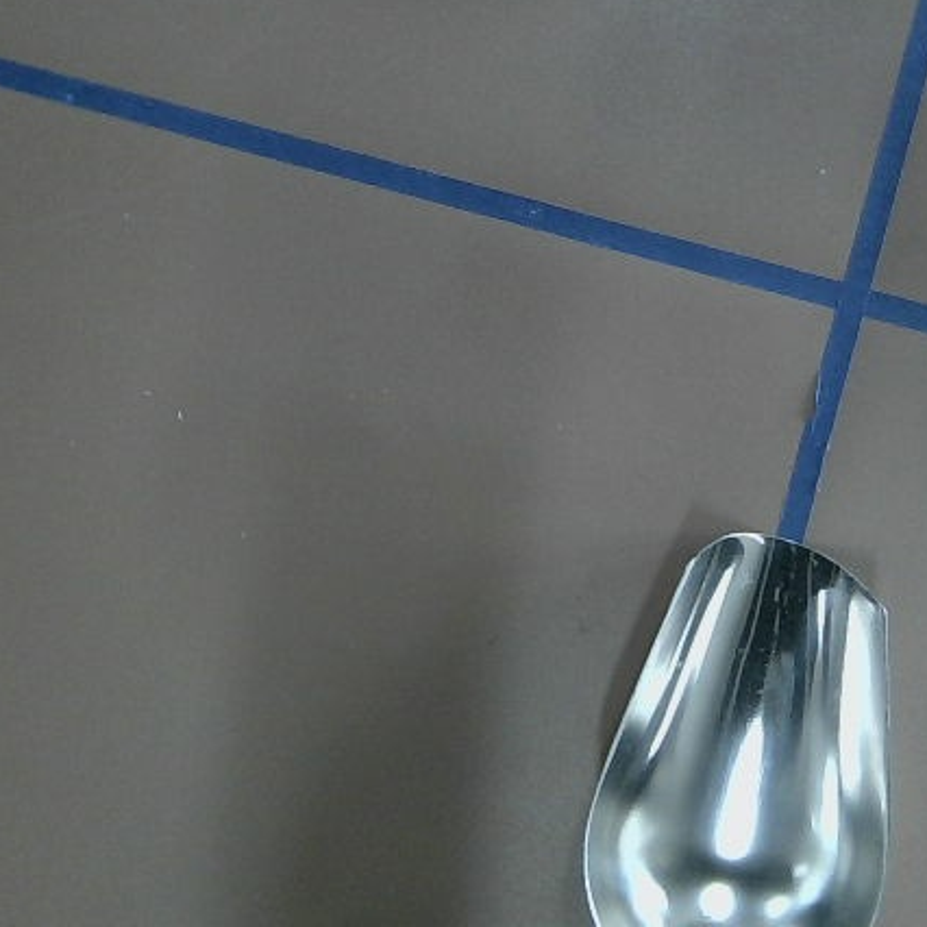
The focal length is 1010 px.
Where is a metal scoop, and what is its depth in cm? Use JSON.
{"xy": [740, 806], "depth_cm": 33.1}
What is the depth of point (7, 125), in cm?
35.6
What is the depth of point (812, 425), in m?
0.36
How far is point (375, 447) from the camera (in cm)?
35.7
